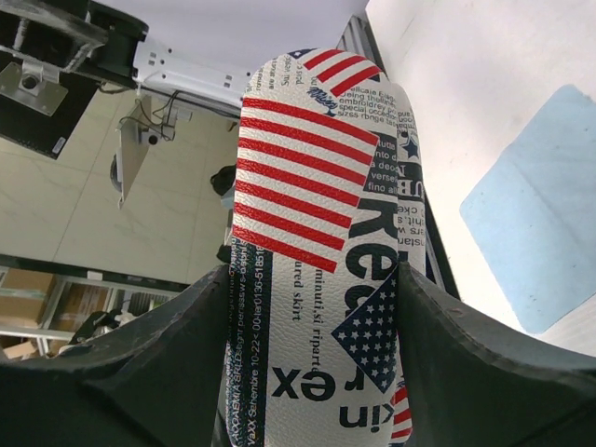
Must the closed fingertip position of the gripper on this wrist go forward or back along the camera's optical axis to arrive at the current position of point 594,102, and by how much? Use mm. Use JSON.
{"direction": "forward", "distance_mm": 112}

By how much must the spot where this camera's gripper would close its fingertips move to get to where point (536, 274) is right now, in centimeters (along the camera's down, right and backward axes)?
(1.8, 16.5, -12.5)

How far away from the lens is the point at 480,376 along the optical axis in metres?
0.064

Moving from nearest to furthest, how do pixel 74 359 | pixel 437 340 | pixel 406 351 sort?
pixel 74 359
pixel 437 340
pixel 406 351

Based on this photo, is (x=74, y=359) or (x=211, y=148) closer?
(x=74, y=359)

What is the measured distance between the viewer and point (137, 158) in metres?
1.029

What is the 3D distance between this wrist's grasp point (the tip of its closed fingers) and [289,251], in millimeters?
22

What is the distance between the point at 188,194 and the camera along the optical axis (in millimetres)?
3056

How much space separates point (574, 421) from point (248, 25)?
0.857 m

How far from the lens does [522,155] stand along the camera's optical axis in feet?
1.011

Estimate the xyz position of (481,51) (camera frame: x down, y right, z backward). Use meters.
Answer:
(-0.170, 0.181, -0.385)

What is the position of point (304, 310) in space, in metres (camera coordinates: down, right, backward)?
(0.028, 0.002, -0.130)

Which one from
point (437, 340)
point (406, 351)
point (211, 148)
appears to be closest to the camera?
point (437, 340)

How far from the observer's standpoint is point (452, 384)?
0.251ft

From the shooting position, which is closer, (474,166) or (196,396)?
(196,396)

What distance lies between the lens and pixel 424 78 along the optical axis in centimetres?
47.6

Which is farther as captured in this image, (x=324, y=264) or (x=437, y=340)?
(x=324, y=264)

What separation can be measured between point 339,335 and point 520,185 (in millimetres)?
249

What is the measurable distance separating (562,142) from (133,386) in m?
0.316

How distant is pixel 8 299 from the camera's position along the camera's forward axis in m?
2.362

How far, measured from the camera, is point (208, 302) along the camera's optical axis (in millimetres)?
105

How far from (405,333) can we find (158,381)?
73 millimetres

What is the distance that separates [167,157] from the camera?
312.1cm

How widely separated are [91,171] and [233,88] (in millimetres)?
2679

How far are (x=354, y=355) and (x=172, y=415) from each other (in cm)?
6.7

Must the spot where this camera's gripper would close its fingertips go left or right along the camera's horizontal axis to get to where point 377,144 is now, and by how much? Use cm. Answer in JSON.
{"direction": "right", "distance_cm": 2.3}

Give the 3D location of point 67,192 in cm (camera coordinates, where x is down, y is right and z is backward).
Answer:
(-20.8, -154.5, -271.8)
